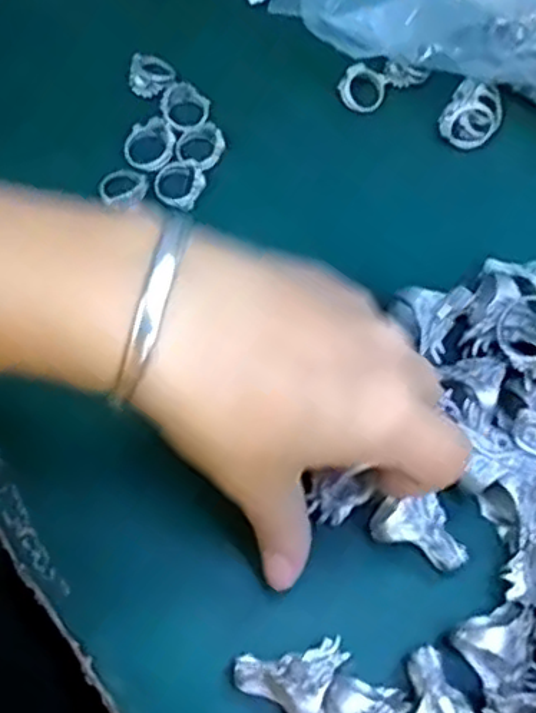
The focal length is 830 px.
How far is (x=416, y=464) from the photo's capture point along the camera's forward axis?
266mm

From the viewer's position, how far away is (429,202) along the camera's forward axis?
1.297 feet

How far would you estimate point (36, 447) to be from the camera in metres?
0.328

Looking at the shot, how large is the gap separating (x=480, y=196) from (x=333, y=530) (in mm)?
179

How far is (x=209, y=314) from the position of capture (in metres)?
0.223

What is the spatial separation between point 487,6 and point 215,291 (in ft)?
0.733

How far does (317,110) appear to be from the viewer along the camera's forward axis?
1.305ft

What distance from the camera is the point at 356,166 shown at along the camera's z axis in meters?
0.392

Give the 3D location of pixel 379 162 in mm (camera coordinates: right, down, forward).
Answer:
(52, -90, 393)

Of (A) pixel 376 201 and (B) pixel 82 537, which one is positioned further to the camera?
(A) pixel 376 201

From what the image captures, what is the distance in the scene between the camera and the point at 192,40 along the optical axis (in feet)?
1.358

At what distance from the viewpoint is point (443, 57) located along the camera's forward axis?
37.0 centimetres

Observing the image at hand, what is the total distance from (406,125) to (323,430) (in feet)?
0.700

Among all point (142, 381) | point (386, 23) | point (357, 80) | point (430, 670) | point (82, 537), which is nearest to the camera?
point (142, 381)

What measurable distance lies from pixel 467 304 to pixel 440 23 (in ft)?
0.401

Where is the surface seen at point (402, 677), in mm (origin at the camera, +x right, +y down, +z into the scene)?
(49, 117, 299)

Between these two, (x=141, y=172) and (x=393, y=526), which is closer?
(x=393, y=526)

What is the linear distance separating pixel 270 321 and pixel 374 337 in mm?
39

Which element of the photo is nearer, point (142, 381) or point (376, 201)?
point (142, 381)

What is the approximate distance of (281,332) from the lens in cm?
22.7

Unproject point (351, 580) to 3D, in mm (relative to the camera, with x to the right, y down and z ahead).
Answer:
(32, 85, 313)

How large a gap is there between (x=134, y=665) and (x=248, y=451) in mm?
113

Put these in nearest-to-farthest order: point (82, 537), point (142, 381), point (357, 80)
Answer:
point (142, 381) → point (82, 537) → point (357, 80)
